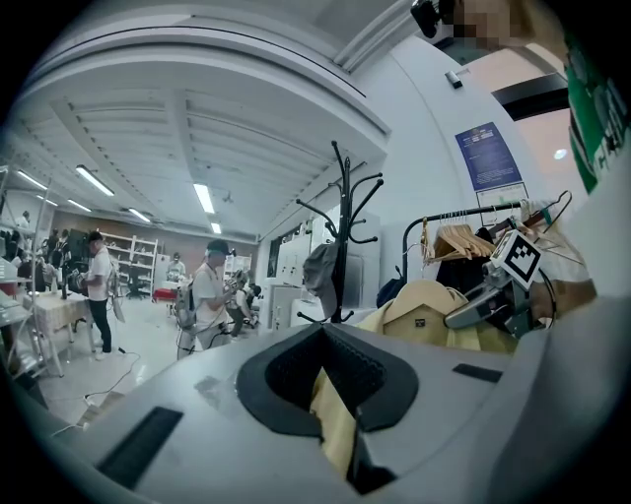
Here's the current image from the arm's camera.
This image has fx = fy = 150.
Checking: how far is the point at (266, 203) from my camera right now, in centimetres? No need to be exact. It's roughly 310 centimetres from the lens.
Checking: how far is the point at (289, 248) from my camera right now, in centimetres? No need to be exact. It's roughly 169 centimetres from the lens.
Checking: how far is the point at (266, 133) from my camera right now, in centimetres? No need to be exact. It's roughly 131 centimetres from the lens.
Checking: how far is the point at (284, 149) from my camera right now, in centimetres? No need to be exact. It's roughly 157 centimetres from the lens.
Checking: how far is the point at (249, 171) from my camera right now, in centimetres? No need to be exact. It's roughly 201 centimetres from the lens.
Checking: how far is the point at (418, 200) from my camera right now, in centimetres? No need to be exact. It's roughly 92 centimetres from the lens.
